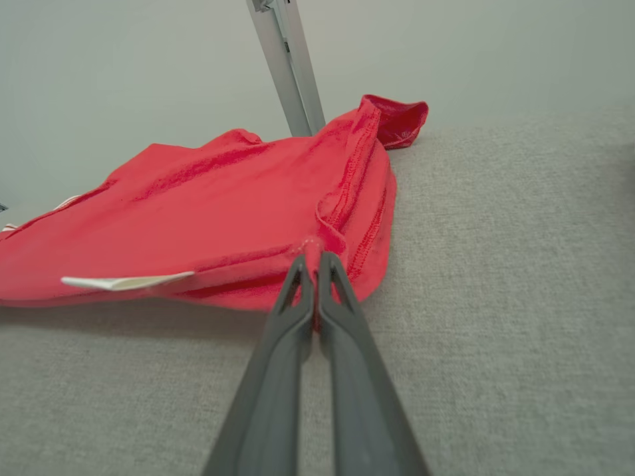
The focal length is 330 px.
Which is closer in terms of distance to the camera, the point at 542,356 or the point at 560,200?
the point at 542,356

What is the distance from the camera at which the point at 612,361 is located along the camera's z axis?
128 millimetres

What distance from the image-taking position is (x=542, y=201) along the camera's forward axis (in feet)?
0.65

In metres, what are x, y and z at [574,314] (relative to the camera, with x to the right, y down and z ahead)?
(0.112, 0.033, 0.144)

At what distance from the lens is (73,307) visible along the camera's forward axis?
0.754 feet

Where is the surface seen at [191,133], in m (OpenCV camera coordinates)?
(-0.272, -0.224, 0.693)

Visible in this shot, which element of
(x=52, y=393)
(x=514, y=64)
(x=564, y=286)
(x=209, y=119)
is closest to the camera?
(x=564, y=286)

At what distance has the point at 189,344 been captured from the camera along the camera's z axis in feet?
0.59

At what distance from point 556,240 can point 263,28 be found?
1.785 feet

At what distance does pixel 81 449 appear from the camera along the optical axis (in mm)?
152

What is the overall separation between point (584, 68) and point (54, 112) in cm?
102.2

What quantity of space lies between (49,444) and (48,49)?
766 millimetres

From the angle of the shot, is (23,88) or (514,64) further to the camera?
(23,88)

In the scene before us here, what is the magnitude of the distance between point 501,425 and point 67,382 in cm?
22.3

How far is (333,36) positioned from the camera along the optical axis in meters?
0.52

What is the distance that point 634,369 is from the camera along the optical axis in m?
0.12

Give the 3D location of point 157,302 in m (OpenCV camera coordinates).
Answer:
(-0.104, 0.043, 0.209)

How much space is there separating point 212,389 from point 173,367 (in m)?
0.03

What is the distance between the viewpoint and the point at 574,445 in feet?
0.37

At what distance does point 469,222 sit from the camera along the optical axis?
0.653ft

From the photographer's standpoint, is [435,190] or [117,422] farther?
[435,190]

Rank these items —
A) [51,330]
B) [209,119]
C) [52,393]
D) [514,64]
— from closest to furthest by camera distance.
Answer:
[52,393], [51,330], [514,64], [209,119]

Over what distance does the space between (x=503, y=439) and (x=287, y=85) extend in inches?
23.73
